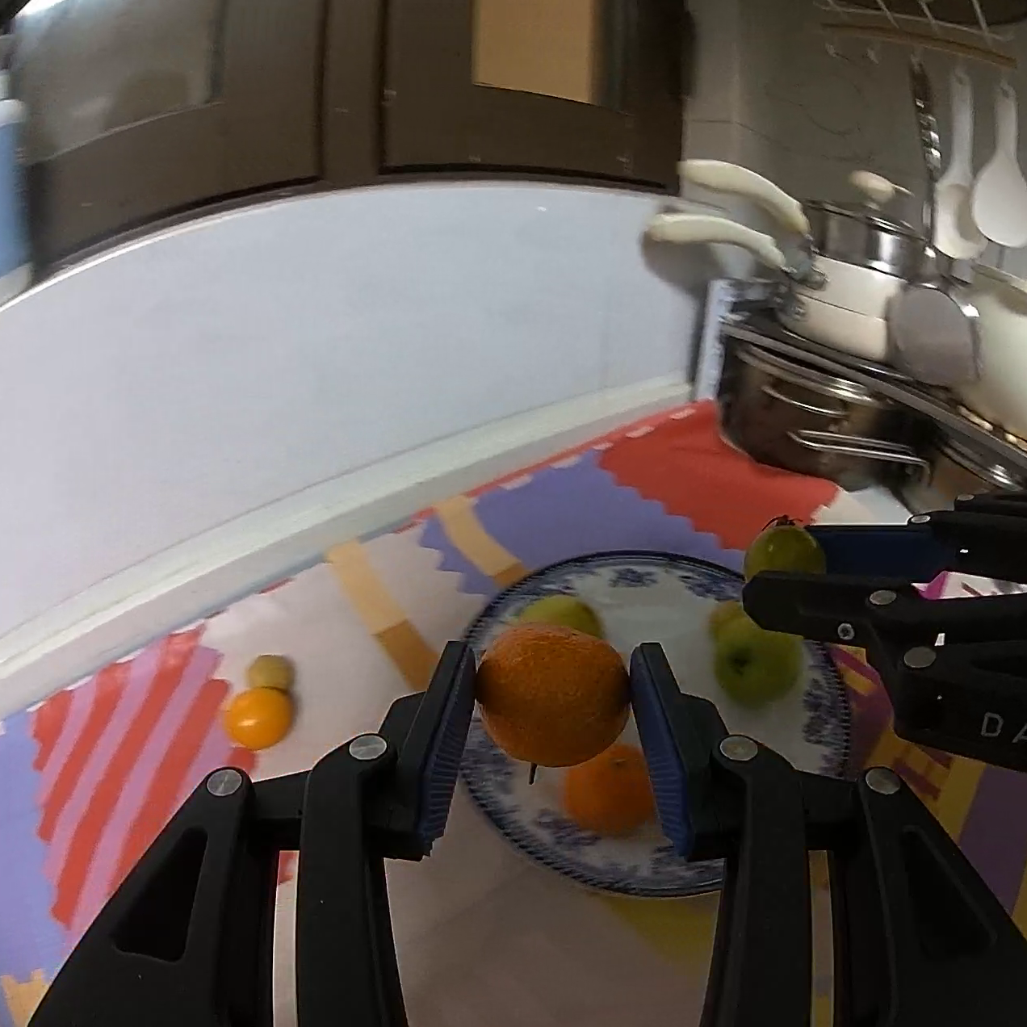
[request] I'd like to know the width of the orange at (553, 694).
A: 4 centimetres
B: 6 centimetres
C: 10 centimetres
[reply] A: 4 centimetres
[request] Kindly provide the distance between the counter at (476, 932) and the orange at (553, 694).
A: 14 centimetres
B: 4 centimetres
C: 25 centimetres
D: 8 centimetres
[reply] A: 14 centimetres
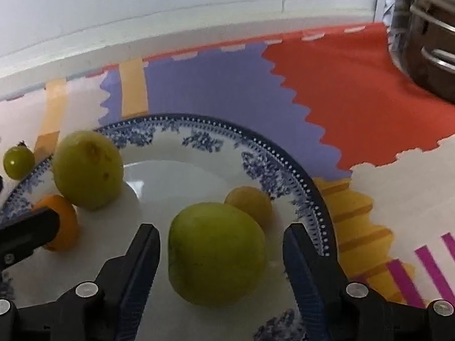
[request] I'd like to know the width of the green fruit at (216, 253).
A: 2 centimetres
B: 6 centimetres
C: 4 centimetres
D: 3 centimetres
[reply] C: 4 centimetres
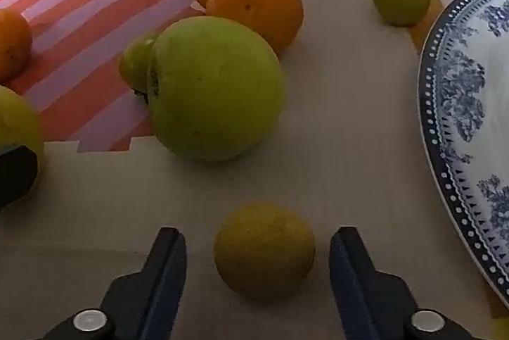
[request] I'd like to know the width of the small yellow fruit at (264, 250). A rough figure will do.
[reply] 3 centimetres
